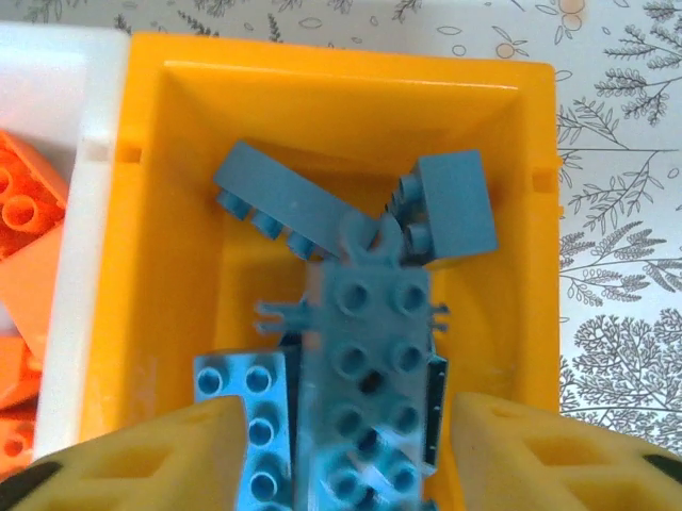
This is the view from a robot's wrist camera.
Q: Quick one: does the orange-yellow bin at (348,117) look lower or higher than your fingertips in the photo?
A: Higher
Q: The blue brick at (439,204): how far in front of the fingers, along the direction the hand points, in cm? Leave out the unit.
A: 4.8
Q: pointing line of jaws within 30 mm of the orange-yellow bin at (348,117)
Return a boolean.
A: False
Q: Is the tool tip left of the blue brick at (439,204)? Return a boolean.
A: True
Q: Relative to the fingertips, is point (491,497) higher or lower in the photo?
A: Lower
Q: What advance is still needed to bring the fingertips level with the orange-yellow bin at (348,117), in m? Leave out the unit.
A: 0.068
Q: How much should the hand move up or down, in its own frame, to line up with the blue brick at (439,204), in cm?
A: 3.3 up
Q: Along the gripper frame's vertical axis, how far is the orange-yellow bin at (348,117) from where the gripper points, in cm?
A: 5.6 up
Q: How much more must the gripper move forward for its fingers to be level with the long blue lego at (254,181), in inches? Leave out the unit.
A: 3.1
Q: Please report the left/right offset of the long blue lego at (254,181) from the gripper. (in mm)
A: 33 left
